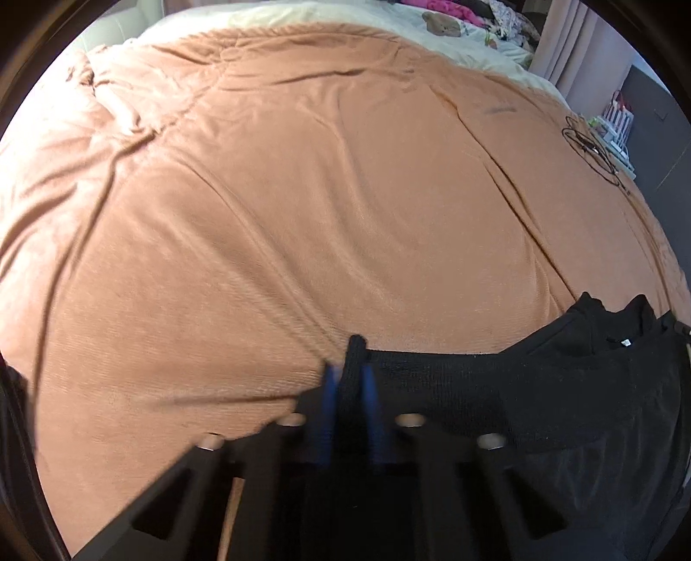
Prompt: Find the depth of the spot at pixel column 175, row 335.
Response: Approx. 4.8 inches.

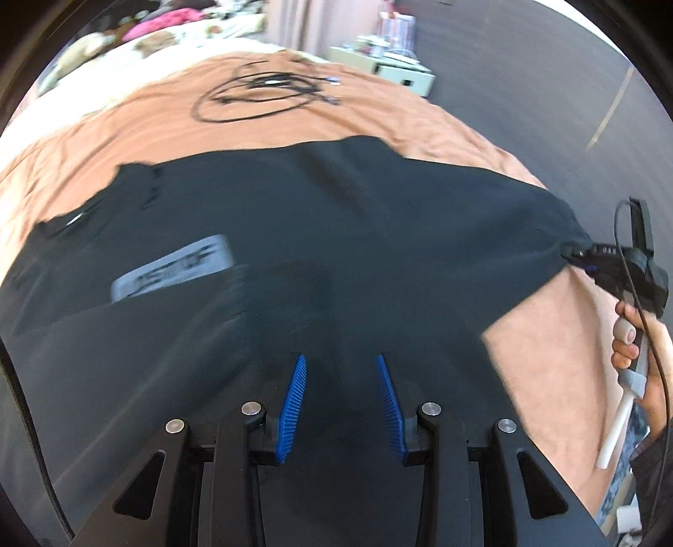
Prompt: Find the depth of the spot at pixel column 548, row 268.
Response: Approx. 8.9 inches.

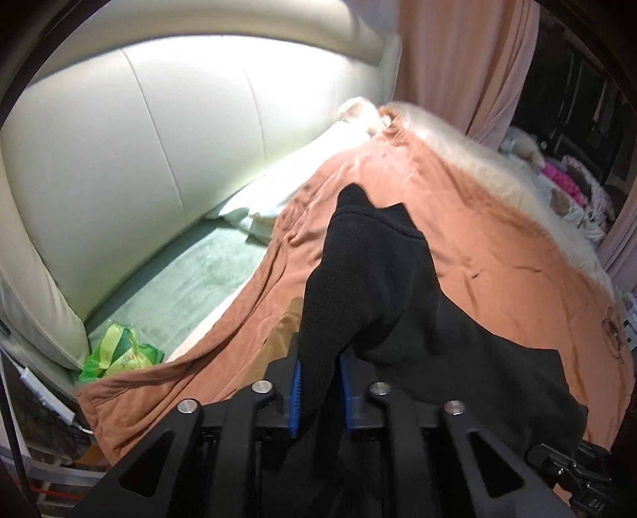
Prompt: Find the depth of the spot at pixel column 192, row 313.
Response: Approx. 13.6 inches.

